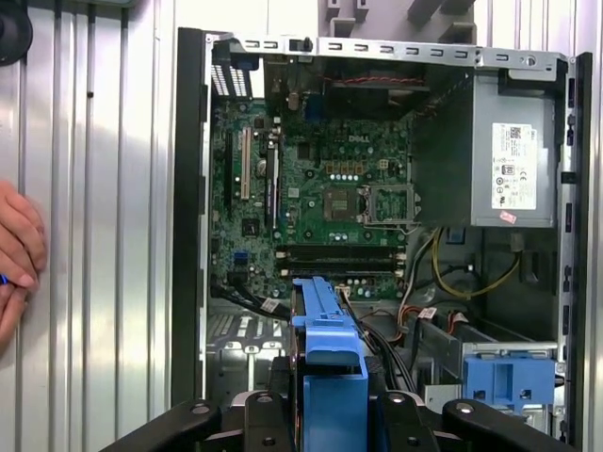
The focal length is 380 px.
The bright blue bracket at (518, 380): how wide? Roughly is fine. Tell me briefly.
Best guess: 5 centimeters.
